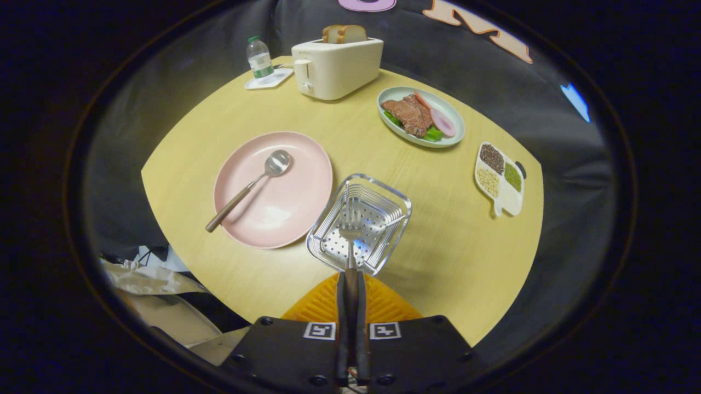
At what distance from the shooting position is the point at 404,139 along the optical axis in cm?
31.5

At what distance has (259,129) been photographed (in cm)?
31.2

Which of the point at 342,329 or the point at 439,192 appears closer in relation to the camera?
the point at 342,329

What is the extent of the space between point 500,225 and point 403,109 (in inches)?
12.95

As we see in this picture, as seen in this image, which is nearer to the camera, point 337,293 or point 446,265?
point 337,293

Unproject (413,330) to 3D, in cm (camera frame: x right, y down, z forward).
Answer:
(2.6, 6.5, 5.7)

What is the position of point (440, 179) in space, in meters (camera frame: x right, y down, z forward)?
(0.155, -0.050, 0.293)

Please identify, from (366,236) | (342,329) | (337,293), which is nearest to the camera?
(342,329)

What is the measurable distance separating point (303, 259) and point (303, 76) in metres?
0.401

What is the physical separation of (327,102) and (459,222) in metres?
0.390

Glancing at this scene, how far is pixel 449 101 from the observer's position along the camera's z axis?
0.370 m

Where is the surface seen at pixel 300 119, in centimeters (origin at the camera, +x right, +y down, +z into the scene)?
(-11.1, -20.3, 32.2)

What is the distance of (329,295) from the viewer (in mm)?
102

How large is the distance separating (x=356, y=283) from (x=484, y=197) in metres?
0.315

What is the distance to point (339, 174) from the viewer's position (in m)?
0.289

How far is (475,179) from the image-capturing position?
0.297 meters

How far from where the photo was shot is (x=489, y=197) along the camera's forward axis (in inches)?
11.26

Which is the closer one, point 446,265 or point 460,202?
point 446,265

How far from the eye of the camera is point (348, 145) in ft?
1.003

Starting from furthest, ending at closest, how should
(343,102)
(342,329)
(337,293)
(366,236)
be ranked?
(343,102), (366,236), (337,293), (342,329)

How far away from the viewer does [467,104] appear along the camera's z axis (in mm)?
443

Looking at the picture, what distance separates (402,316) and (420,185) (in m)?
0.252

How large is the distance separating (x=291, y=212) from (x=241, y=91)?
0.497 meters
